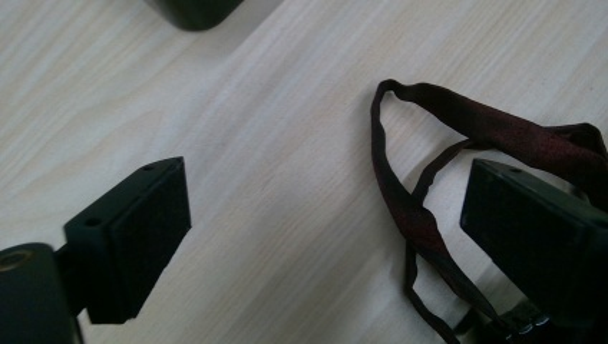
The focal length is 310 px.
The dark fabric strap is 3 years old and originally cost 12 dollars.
Could you tell me how far apart the dark strap at <422, 215> and the spot at <178, 32> really are in metres?

0.139

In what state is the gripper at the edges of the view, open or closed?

Open

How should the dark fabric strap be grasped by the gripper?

The strap should be pinched gently across one of its raised bands and lifted slowly to avoid snagging.

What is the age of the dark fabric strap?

The dark fabric strap is 3 years old.

From the camera, how far is the spot at <545, 115> in metres?

0.141

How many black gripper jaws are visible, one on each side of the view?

Two jaws

